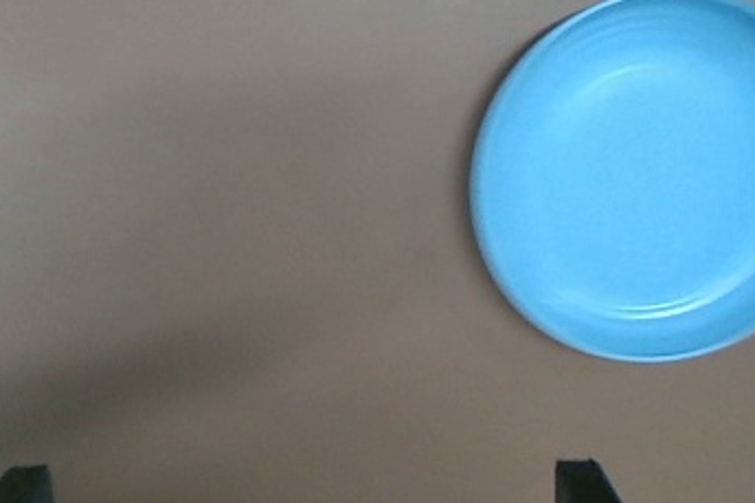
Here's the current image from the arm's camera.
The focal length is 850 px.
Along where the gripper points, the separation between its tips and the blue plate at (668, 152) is 295 millimeters.
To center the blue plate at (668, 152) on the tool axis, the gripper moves 177 millimeters right and 33 millimeters up.
